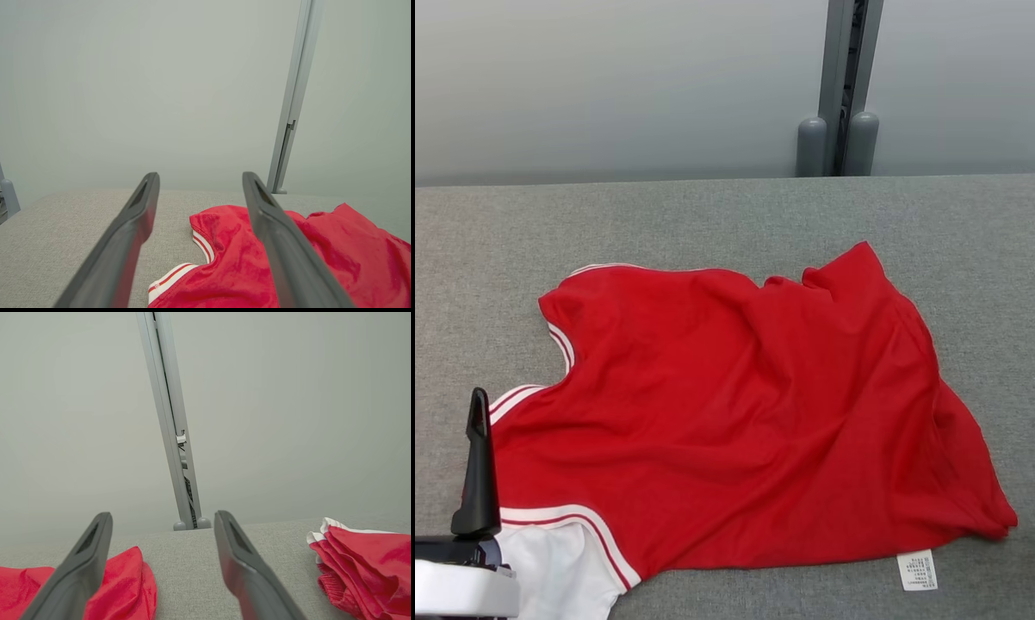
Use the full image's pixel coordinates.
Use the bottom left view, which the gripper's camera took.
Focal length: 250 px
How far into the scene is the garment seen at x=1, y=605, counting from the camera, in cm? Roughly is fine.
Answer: 27
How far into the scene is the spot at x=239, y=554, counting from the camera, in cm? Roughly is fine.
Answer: 8
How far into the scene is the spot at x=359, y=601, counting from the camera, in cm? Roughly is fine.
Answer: 22
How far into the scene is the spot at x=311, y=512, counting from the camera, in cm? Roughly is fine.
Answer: 72
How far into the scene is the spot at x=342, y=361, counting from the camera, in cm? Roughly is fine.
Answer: 62
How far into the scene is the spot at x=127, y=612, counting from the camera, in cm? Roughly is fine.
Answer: 24
